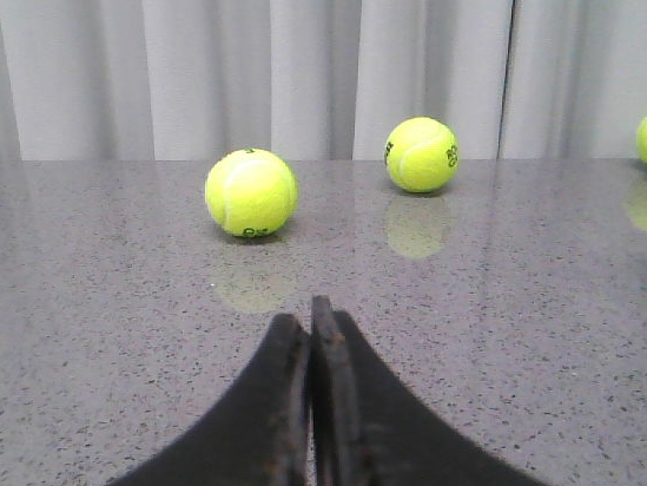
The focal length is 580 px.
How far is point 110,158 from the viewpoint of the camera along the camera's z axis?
706 millimetres

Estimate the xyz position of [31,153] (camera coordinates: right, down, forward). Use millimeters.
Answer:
(-349, -106, 682)

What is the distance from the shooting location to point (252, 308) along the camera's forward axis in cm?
35.4

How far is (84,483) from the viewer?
22.5cm

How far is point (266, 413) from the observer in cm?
8.1

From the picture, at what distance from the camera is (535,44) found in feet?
2.031

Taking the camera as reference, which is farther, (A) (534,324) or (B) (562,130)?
(B) (562,130)

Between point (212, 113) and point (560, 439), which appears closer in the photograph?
point (560, 439)

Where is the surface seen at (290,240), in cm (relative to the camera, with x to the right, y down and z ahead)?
(-2.6, -0.2, 45.5)

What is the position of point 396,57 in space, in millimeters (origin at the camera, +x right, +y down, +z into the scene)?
(81, -205, 634)

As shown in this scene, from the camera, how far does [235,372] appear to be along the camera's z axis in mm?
290

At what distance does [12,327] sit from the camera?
0.335 m

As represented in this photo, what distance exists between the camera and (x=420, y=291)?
36.9cm

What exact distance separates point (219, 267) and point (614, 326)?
0.250 m

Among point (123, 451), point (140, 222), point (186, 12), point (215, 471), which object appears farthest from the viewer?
point (186, 12)

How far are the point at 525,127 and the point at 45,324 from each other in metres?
0.534

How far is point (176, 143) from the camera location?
0.681 meters

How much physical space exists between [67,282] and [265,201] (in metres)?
0.147

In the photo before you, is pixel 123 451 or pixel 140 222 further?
pixel 140 222

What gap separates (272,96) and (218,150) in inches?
3.76

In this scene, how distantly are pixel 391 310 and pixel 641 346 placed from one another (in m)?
0.130

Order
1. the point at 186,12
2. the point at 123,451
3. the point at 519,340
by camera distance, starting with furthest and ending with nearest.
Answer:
the point at 186,12 → the point at 519,340 → the point at 123,451

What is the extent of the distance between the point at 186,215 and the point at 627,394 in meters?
0.364
